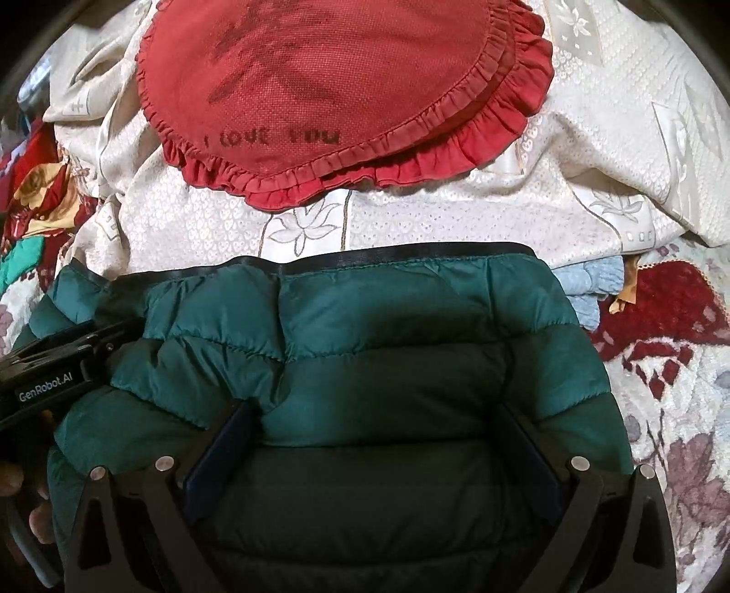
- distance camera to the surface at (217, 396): 10 centimeters
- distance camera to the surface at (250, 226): 25 centimeters
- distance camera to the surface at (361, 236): 22 centimeters
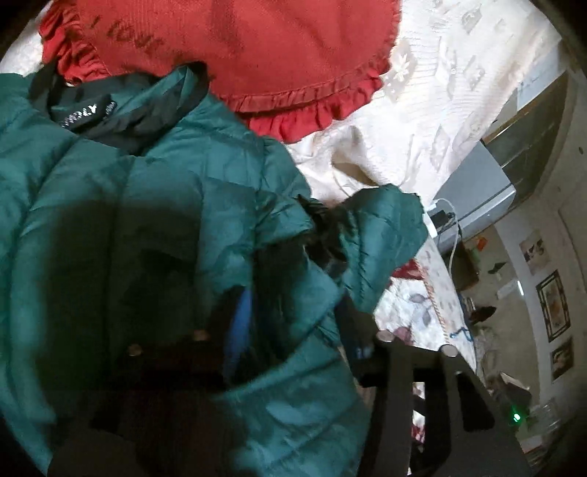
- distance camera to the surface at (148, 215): 12 centimeters
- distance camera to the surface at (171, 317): 11 centimeters
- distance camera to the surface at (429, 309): 37 centimeters
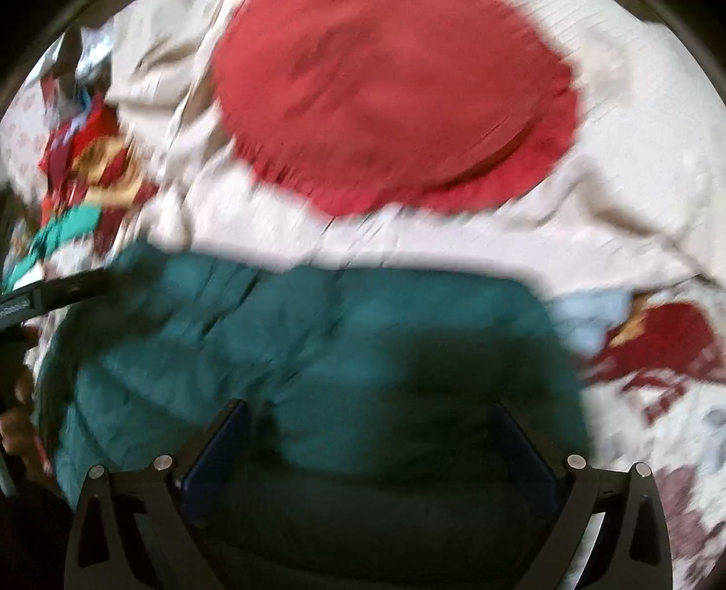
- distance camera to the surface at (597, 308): 20 centimeters
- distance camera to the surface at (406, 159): 24 centimeters
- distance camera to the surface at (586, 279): 21 centimeters
